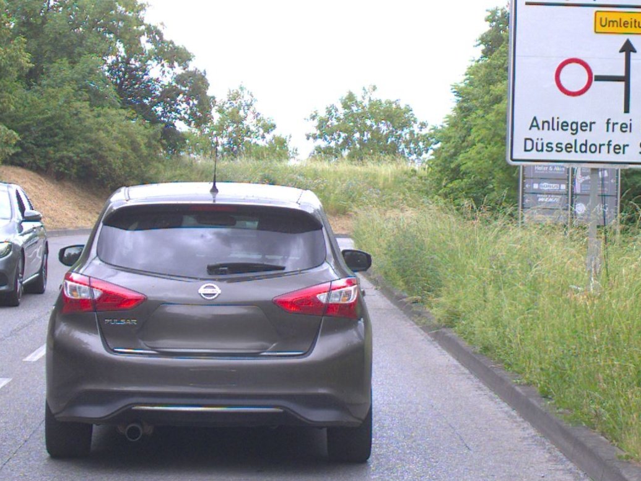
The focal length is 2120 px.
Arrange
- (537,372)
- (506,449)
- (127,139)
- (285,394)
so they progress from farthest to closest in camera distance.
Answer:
(127,139), (537,372), (506,449), (285,394)

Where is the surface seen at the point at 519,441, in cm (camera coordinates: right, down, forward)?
(121, 121, 1297)

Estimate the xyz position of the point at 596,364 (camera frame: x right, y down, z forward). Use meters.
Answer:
(1.56, 0.69, 12.07)

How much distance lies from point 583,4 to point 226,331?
9.38 meters

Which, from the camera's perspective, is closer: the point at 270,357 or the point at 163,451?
the point at 270,357

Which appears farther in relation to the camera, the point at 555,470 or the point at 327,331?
the point at 555,470

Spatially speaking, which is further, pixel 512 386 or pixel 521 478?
pixel 512 386

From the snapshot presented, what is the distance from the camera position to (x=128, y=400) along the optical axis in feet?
35.5

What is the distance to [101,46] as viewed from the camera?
240 feet

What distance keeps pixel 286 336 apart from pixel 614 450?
195 centimetres

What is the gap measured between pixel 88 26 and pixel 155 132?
485 cm

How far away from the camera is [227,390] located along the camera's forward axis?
1072 centimetres

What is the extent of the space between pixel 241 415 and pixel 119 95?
61.9 m

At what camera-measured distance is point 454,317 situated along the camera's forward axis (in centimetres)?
2131

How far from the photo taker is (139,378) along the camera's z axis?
35.0 ft

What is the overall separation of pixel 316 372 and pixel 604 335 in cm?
290

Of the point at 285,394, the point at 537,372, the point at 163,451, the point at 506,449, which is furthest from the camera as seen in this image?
the point at 537,372

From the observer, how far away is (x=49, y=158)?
6798 cm

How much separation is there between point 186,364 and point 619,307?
357 centimetres

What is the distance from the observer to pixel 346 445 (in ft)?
36.8

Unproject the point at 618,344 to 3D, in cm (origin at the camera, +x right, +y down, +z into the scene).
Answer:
(176, 61, 1262)

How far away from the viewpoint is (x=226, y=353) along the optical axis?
1079 centimetres

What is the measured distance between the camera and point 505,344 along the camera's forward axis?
56.0ft
